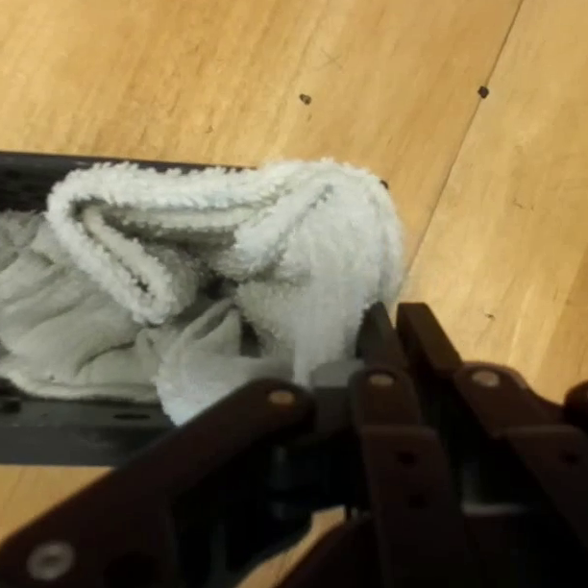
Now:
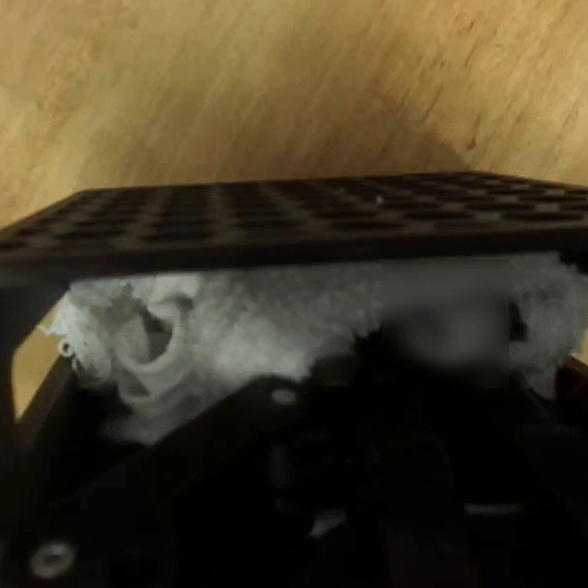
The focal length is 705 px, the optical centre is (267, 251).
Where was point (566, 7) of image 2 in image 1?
[265, 31]
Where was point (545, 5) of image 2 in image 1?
[249, 30]
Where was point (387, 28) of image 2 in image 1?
[135, 52]
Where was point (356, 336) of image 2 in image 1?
moved
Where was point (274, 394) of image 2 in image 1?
on the gripper
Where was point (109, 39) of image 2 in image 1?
out of view
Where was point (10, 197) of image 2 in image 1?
out of view
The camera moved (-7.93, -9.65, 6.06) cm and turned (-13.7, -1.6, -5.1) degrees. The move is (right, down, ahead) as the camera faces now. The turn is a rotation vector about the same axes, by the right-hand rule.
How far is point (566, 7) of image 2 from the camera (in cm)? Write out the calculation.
Match in image 1: (265, 31)
Lens distortion: small
Corrected for the turn = (265, 31) rotated by (13.7, 1.6, 5.1) degrees = (316, -171)
Disparity in x = 316 − 566 = -250 px
Pixels from centre = 316 − 267 = 49 px
Depth = (focal length × move right − pixels from centre × move ahead) / disparity = (705 × (-7.93) − 49 × 6.06) / (-250) = (-5590.65 − 296.94) / (-250) = -5887.59 / (-250) = 23.6 cm
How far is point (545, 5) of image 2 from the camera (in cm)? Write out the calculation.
Match in image 1: (249, 30)
Lens distortion: small
Corrected for the turn = (249, 30) rotated by (13.7, 1.6, 5.1) degrees = (298, -174)
Disparity in x = 298 − 545 = -247 px
Pixels from centre = 298 − 267 = 31 px
Depth = (focal length × move right − pixels from centre × move ahead) / disparity = (705 × (-7.93) − 31 × 6.06) / (-247) = (-5590.65 − 187.86) / (-247) = -5778.51 / (-247) = 23.4 cm
